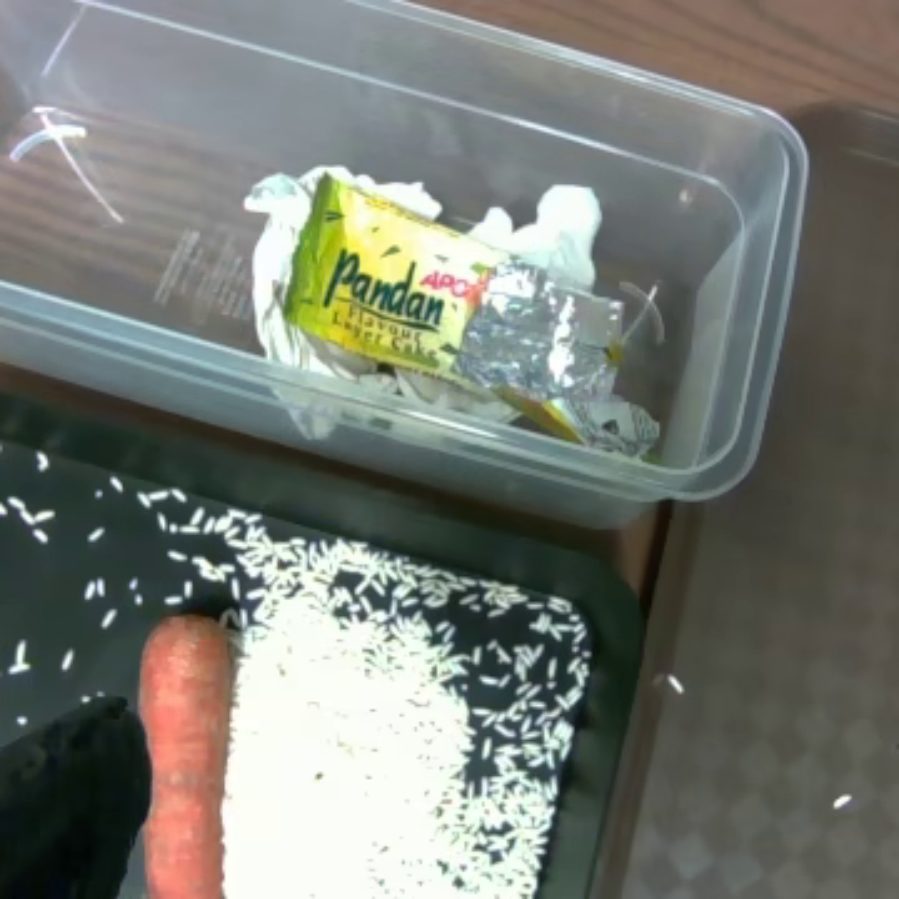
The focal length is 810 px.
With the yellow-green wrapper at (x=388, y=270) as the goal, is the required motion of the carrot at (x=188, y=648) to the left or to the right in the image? right
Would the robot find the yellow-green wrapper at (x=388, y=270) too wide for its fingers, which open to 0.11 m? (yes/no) no
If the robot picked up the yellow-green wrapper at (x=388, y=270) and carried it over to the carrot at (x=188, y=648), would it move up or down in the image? down
